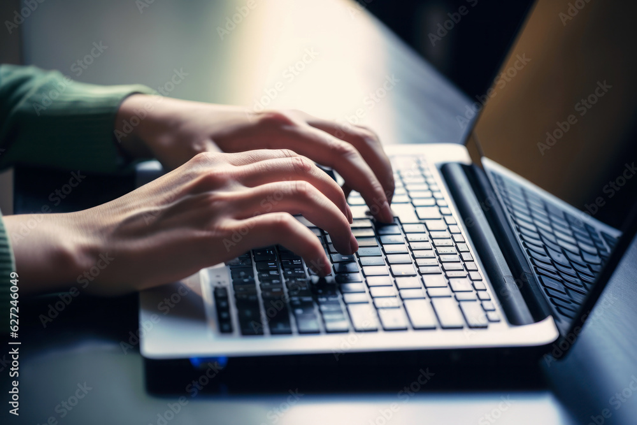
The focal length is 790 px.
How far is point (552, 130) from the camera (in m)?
0.53
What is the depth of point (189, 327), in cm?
41.7
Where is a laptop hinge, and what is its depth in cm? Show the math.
Pixel: (495, 244)
Edge pixels: (453, 162), (532, 322)
Span in pixels = √((532 − 453)² + (322 − 162)²) = 178 px
Actual span ≈ 11.3 cm
Distance = focal length × actual span ÷ span in pixels = 790 × 11.3 ÷ 178 = 50.2 cm
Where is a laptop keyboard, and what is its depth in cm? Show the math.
Pixel: (365, 278)
Edge pixels: (215, 309), (470, 253)
Span in pixels = √((470 − 215)² + (309 − 253)²) = 261 px
Actual span ≈ 15.1 cm
Distance = focal length × actual span ÷ span in pixels = 790 × 15.1 ÷ 261 = 45.7 cm
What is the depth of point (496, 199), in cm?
54.6
